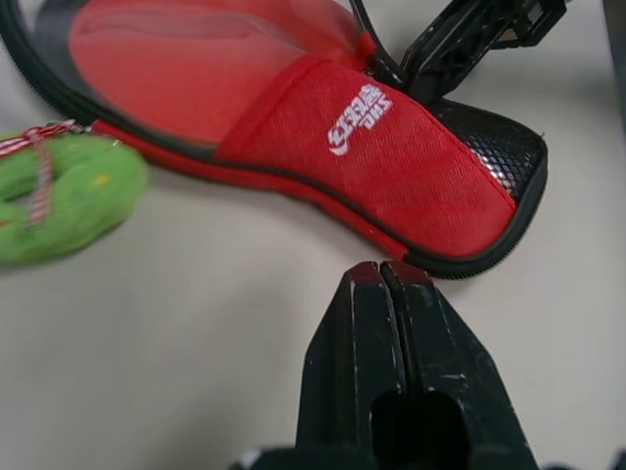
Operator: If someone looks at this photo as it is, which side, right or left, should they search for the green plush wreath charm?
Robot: left
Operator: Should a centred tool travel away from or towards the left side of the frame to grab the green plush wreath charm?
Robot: towards
